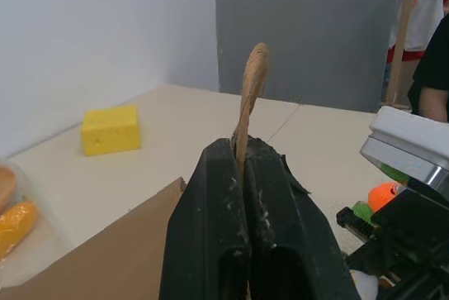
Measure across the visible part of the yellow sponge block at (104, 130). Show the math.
True size: about 10.3 cm
Edges: (82, 134), (138, 126)
Size in the image = sqrt((138 - 82)^2 + (134 - 126)^2) = 57 px
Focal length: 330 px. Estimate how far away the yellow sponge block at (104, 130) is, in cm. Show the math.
Depth = focal length * true size / size in the image = 330 * 10.3 / 57 = 59.6 cm
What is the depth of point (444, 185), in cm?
13.3
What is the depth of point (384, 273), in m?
0.172
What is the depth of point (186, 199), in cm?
7.0
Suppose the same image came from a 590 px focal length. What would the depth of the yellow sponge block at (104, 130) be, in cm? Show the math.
Depth = focal length * true size / size in the image = 590 * 10.3 / 57 = 106.6 cm
